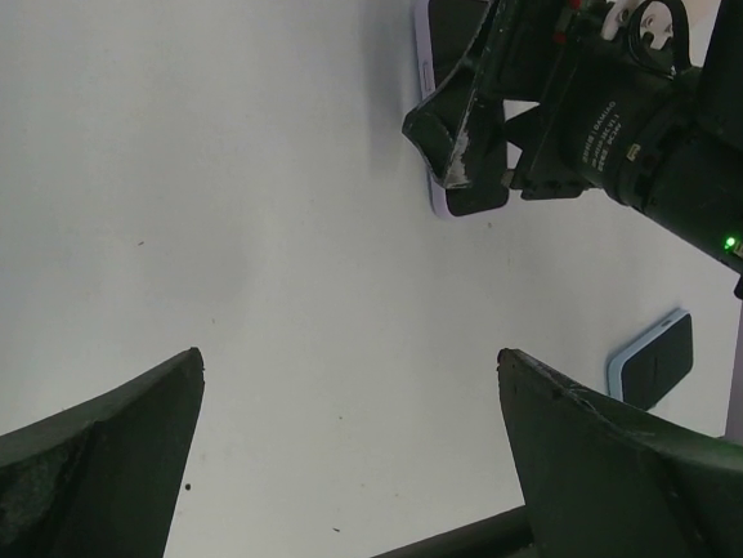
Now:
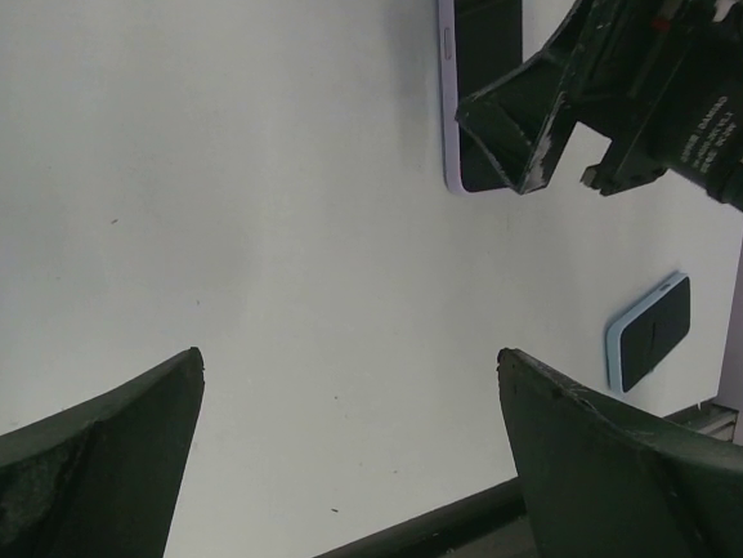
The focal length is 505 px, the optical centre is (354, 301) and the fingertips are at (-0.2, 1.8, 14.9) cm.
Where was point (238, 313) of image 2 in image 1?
[244, 328]
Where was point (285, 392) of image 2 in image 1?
[288, 408]
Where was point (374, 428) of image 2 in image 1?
[375, 449]
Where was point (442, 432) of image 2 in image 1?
[444, 456]
